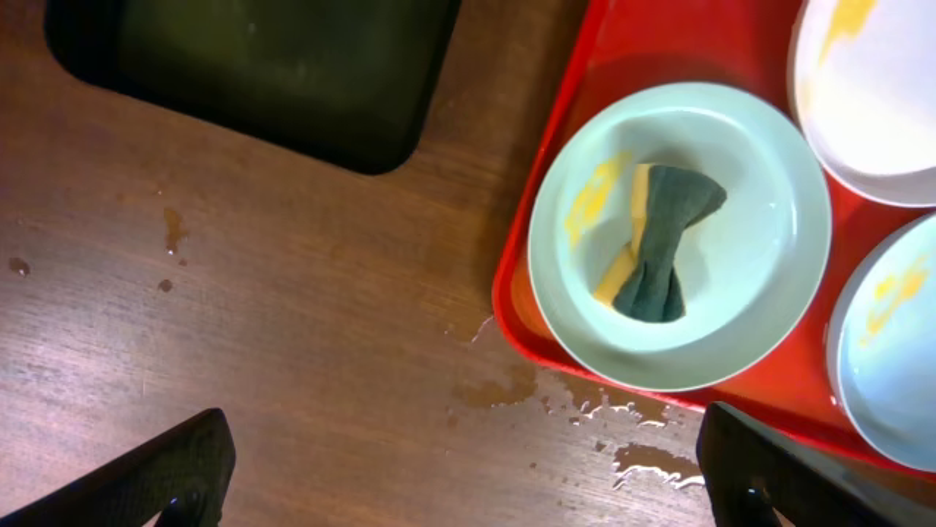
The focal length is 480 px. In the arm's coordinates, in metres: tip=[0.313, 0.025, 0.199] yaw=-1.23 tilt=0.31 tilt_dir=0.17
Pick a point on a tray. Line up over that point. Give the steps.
Tray: pixel (516, 302)
Spot straight below the gripper: (449, 269)
Error right in the picture: about 0.045 m
Error up in the picture: about -0.021 m
Picture right, in the arm's axes = (cos(yaw), sin(yaw)) = (cos(-1.23), sin(-1.23)) = (0.334, -0.942)
Picture up, in the arm's axes = (-sin(yaw), cos(yaw)) = (0.942, 0.334)
Move = error right * picture right + error up * picture up = 0.045 * (0.334, -0.942) + (-0.021) * (0.942, 0.334) = (-0.005, -0.049) m
New position = tip + move = (0.313, 0.025) + (-0.005, -0.049) = (0.308, -0.024) m
Length of the move = sqrt((-0.005)^2 + (-0.049)^2) = 0.049 m
Lined up before moving (within 0.02 m)? 0.049 >= 0.02, so no
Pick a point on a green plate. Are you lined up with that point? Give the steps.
Green plate: pixel (753, 277)
Spot straight below the gripper: (449, 269)
Error right in the picture: about 0.201 m
Error up in the picture: about -0.004 m
Picture right, in the arm's axes = (cos(yaw), sin(yaw)) = (cos(-1.23), sin(-1.23)) = (0.334, -0.942)
Picture up, in the arm's axes = (-sin(yaw), cos(yaw)) = (0.942, 0.334)
Move = error right * picture right + error up * picture up = 0.201 * (0.334, -0.942) + (-0.004) * (0.942, 0.334) = (0.063, -0.191) m
New position = tip + move = (0.313, 0.025) + (0.063, -0.191) = (0.376, -0.166) m
Length of the move = sqrt(0.063^2 + (-0.191)^2) = 0.201 m
Lined up (within 0.02 m)? 0.201 >= 0.02, so no
